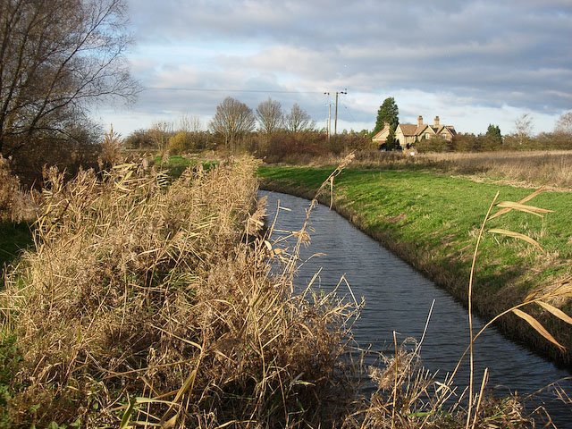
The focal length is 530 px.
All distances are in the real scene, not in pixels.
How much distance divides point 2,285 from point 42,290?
6.15 ft

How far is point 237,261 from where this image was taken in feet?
13.8

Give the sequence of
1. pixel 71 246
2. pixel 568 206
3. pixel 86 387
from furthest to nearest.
1. pixel 568 206
2. pixel 71 246
3. pixel 86 387

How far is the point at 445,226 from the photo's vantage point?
12.8m

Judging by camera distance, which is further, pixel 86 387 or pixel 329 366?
pixel 329 366

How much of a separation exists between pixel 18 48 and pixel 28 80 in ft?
2.92

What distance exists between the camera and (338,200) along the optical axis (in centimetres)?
2173

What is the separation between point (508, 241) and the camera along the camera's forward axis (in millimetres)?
10266

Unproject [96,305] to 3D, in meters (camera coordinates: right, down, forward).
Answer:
(-1.52, 0.73, 4.23)

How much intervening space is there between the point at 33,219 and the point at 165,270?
5.37 metres

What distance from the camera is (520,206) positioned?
2057mm

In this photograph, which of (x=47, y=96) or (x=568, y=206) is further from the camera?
(x=47, y=96)

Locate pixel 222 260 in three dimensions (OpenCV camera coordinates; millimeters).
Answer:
(-571, 412, 4695)

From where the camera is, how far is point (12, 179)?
9.95 metres

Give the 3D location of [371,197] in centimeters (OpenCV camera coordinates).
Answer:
(328, -64, 2017)

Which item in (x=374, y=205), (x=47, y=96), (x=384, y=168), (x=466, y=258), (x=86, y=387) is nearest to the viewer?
(x=86, y=387)

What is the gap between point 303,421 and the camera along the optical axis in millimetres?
3754

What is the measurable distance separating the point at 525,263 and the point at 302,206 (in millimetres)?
12378

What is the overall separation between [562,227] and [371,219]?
256 inches

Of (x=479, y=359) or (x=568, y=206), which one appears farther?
(x=568, y=206)

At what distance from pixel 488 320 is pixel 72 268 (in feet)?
19.2

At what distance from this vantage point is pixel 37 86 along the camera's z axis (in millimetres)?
15297

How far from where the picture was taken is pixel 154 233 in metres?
4.70
